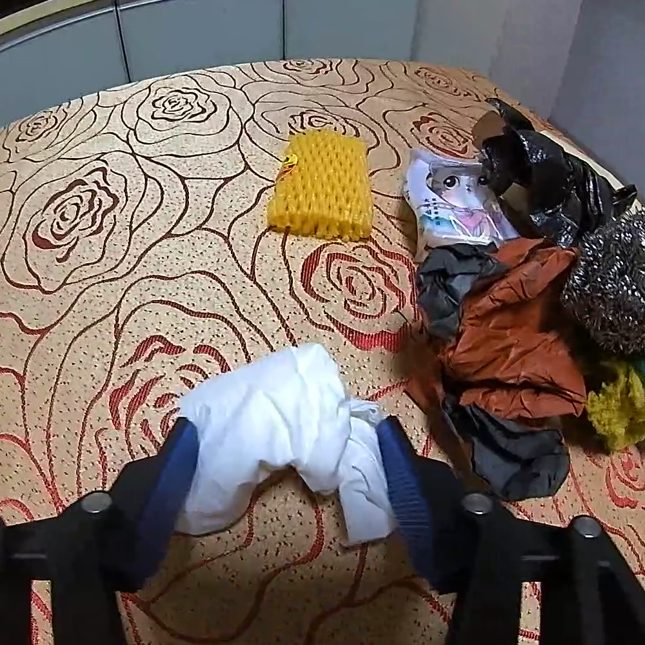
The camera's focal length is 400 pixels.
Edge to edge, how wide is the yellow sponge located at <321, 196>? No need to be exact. Maybe 2 in.
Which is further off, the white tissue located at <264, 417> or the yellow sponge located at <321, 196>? The yellow sponge lies farther out.
